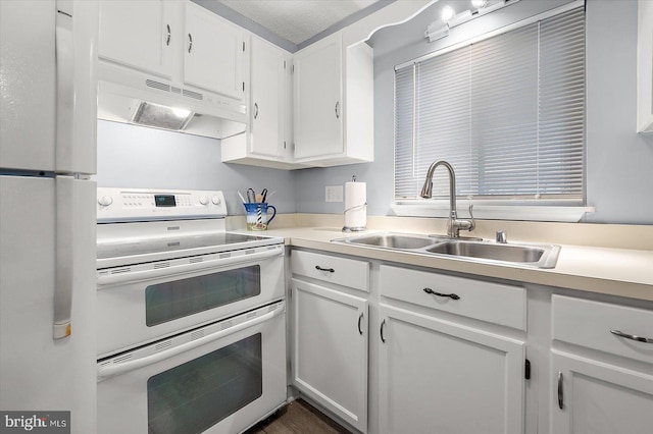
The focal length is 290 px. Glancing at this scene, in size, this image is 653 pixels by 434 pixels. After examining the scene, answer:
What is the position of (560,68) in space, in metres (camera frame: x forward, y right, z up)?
(1.38, 1.11, 0.70)

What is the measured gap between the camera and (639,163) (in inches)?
47.4

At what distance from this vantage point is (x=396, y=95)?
1985 millimetres

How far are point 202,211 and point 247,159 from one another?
455 mm

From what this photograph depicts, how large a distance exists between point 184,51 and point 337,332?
5.42 ft

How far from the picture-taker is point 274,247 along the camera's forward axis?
153 centimetres

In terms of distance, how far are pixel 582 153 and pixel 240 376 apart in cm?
190

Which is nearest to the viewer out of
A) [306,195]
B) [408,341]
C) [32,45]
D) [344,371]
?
[32,45]

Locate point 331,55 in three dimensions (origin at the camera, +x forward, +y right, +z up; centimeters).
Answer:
(194, 3, 108)

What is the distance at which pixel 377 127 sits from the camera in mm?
2076

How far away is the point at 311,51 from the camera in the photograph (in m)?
2.05

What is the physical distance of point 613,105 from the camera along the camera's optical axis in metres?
1.25

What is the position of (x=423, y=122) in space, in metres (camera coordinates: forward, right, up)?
(1.85, 0.62, 0.60)

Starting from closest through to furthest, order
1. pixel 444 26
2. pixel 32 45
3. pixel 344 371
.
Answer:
1. pixel 32 45
2. pixel 344 371
3. pixel 444 26

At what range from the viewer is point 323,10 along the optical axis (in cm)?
205

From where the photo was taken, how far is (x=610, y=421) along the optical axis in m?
0.77

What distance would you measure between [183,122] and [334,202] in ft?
3.84

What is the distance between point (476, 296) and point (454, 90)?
1.29 meters

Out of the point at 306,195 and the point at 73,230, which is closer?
the point at 73,230

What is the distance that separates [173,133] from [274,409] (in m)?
1.68

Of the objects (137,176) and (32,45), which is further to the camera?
(137,176)

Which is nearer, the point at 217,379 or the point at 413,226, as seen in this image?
the point at 217,379

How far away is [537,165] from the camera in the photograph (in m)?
1.46
